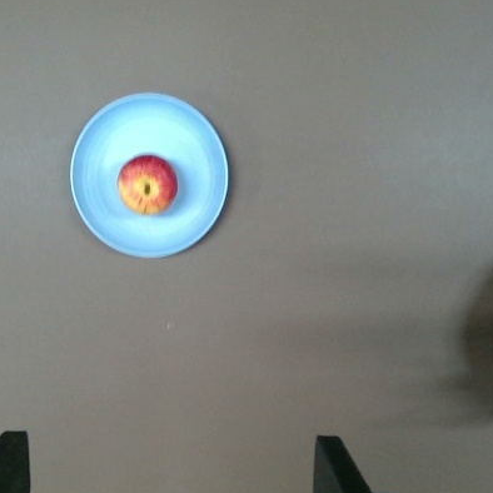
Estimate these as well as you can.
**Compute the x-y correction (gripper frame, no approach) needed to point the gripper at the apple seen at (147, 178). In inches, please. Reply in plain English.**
The sideways and vertical offset from the gripper's axis to the apple seen at (147, 178) is 2.2 in left and 5.7 in up.

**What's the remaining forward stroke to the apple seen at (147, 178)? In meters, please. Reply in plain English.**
Along where the gripper points, the separation between its tips and the apple seen at (147, 178) is 0.414 m.

